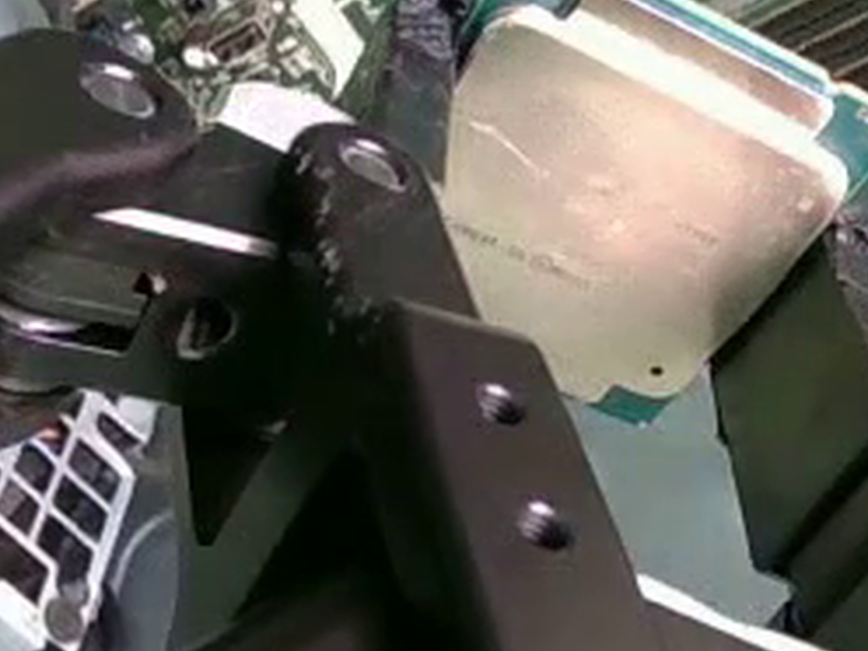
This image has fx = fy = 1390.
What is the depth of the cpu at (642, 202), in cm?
15.4
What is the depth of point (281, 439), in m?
0.099
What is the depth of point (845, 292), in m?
0.142
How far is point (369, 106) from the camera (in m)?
0.138
